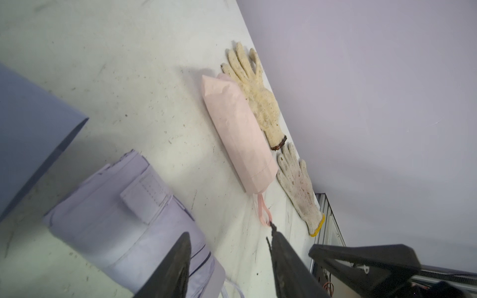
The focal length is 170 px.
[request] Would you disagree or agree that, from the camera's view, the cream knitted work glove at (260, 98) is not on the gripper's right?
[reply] disagree
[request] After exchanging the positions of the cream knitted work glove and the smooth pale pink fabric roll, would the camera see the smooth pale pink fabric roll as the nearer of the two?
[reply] no
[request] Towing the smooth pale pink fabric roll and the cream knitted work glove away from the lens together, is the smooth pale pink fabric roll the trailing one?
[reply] yes
